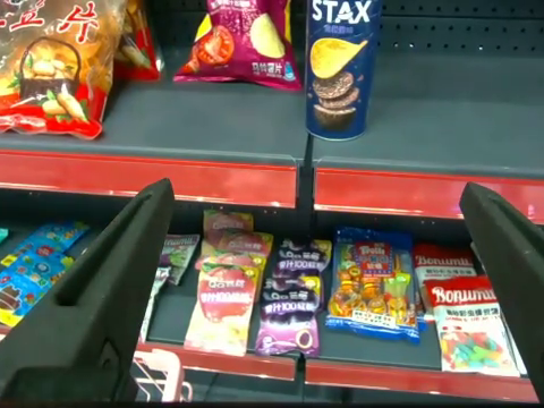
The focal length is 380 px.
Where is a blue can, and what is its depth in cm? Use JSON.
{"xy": [343, 20], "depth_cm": 31.0}
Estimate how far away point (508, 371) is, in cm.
61.9
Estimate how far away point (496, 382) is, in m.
0.617
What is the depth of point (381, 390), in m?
0.665
